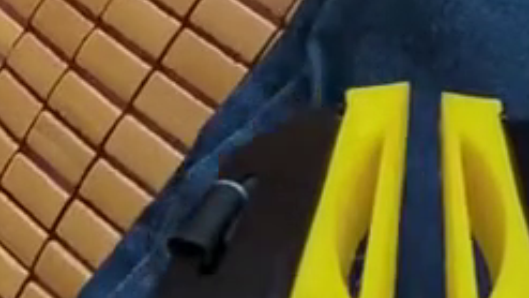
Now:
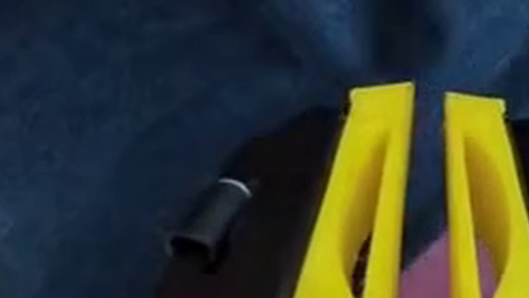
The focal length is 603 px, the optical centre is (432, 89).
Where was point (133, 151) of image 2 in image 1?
out of view
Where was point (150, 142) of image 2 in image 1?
out of view
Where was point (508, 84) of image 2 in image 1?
out of view
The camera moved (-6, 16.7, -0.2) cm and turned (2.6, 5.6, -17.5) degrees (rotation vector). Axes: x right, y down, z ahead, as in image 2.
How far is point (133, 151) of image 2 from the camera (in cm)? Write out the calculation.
Same point in image 1: out of view, so can't triangulate
Depth: about 20.6 cm
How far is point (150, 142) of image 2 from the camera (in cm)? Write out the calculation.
Same point in image 1: out of view, so can't triangulate
Depth: about 20.8 cm
